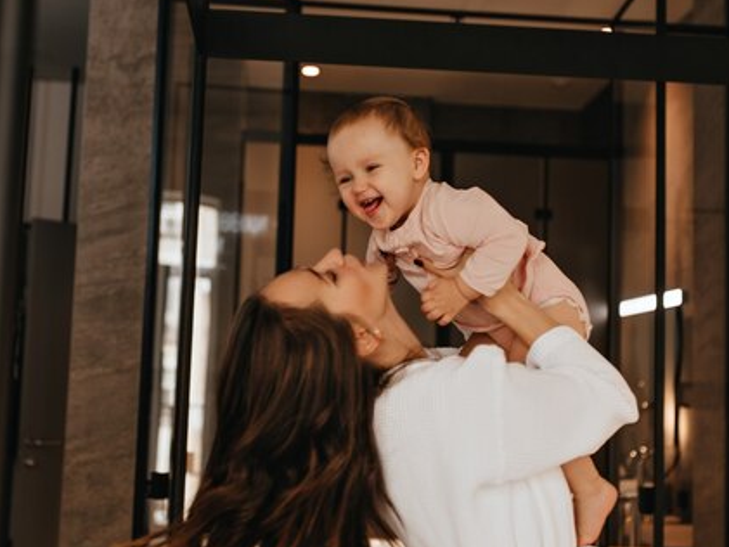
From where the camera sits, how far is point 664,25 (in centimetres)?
316

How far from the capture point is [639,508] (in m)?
3.05

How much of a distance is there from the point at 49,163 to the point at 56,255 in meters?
1.21

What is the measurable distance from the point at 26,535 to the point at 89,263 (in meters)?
2.01

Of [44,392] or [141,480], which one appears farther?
[44,392]

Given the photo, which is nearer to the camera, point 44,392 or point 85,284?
point 85,284

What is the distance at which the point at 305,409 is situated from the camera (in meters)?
1.24

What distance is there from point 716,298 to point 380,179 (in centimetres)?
202

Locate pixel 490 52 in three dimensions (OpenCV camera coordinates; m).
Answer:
(0.17, -0.29, 1.29)

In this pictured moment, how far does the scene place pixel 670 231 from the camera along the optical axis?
3.15 metres

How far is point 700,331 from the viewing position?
3.14m

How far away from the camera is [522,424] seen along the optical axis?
1.17 m

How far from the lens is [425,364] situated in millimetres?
1276

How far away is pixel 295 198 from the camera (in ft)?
10.1

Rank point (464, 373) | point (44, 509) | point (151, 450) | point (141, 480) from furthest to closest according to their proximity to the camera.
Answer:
point (44, 509)
point (151, 450)
point (141, 480)
point (464, 373)

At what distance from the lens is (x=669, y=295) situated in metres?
3.15

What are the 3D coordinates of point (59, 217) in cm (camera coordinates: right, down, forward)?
(-178, -33, 573)

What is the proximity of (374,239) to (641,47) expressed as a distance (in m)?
0.54

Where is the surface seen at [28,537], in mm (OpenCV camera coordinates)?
(-1546, 1215, 4492)

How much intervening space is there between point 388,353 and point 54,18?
13.2 ft

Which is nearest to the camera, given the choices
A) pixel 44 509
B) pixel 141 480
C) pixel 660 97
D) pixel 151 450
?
pixel 141 480

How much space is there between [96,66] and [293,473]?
2.19 meters

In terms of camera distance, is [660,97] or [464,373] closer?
[464,373]
